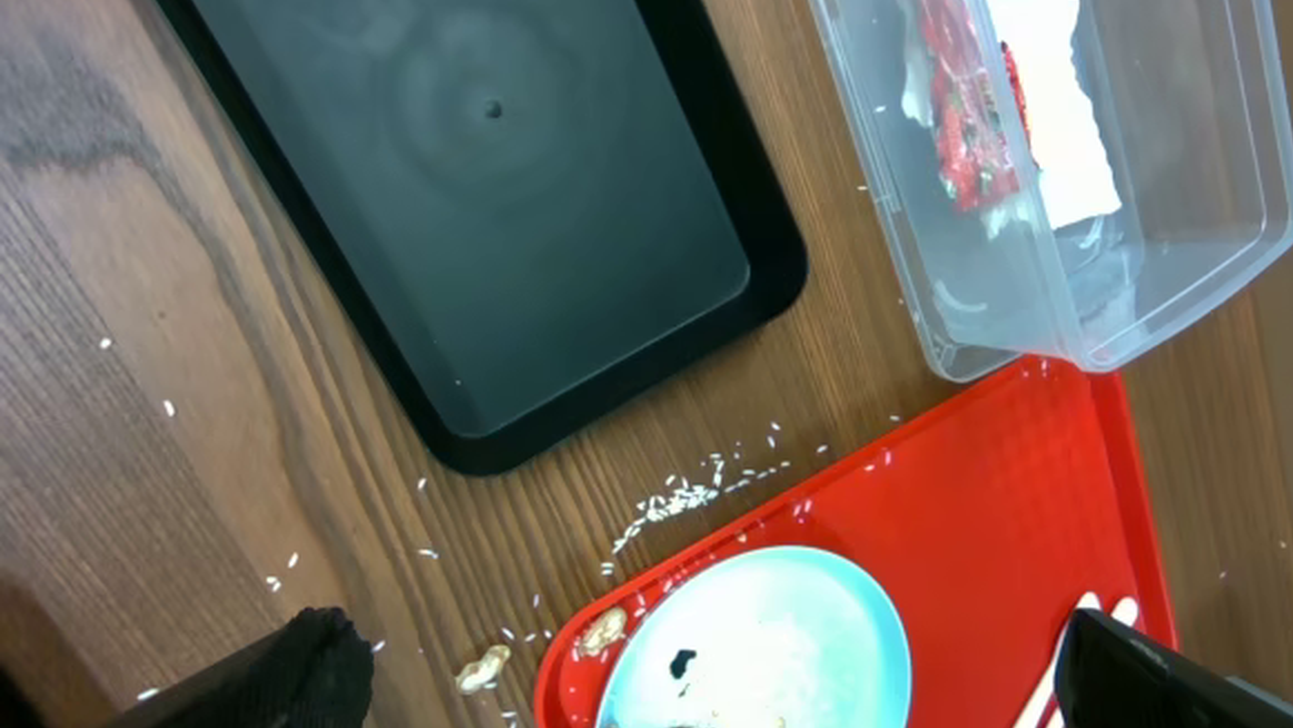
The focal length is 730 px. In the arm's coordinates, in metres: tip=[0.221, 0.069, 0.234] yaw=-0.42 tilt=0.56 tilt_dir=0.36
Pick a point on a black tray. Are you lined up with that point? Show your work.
Black tray: pixel (506, 152)
Going straight down, the gripper lands at: (480, 426)
Error right in the picture: about 0.011 m
Error up in the picture: about 0.120 m
Picture right, in the arm's axes = (cos(yaw), sin(yaw)) = (cos(-0.42), sin(-0.42)) = (0.913, -0.408)
Picture up, in the arm's axes = (-sin(yaw), cos(yaw)) = (0.408, 0.913)
Move = error right * picture right + error up * picture up = 0.011 * (0.913, -0.408) + 0.120 * (0.408, 0.913) = (0.059, 0.105) m
Goal = tip + move = (0.221, 0.069) + (0.059, 0.105) = (0.280, 0.174) m
Length of the move = sqrt(0.059^2 + 0.105^2) = 0.120 m
Lined up (within 0.02 m)? 0.120 >= 0.02, so no
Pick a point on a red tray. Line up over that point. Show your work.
Red tray: pixel (986, 510)
Going straight down, the gripper lands at: (480, 426)
Error right in the picture: about 0.300 m
Error up in the picture: about -0.064 m
Picture right, in the arm's axes = (cos(yaw), sin(yaw)) = (cos(-0.42), sin(-0.42)) = (0.913, -0.408)
Picture up, in the arm's axes = (-sin(yaw), cos(yaw)) = (0.408, 0.913)
Move = error right * picture right + error up * picture up = 0.300 * (0.913, -0.408) + (-0.064) * (0.408, 0.913) = (0.248, -0.181) m
Goal = tip + move = (0.221, 0.069) + (0.248, -0.181) = (0.469, -0.112) m
Length of the move = sqrt(0.248^2 + (-0.181)^2) = 0.307 m
Lined up to begin with (within 0.02 m)? 0.307 >= 0.02, so no
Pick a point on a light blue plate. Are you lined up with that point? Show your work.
Light blue plate: pixel (784, 615)
Going straight down, the gripper lands at: (480, 426)
Error right in the picture: about 0.153 m
Error up in the picture: about -0.108 m
Picture right, in the arm's axes = (cos(yaw), sin(yaw)) = (cos(-0.42), sin(-0.42)) = (0.913, -0.408)
Picture up, in the arm's axes = (-sin(yaw), cos(yaw)) = (0.408, 0.913)
Move = error right * picture right + error up * picture up = 0.153 * (0.913, -0.408) + (-0.108) * (0.408, 0.913) = (0.096, -0.161) m
Goal = tip + move = (0.221, 0.069) + (0.096, -0.161) = (0.317, -0.092) m
Length of the move = sqrt(0.096^2 + (-0.161)^2) = 0.187 m
Lined up (within 0.02 m)? 0.187 >= 0.02, so no
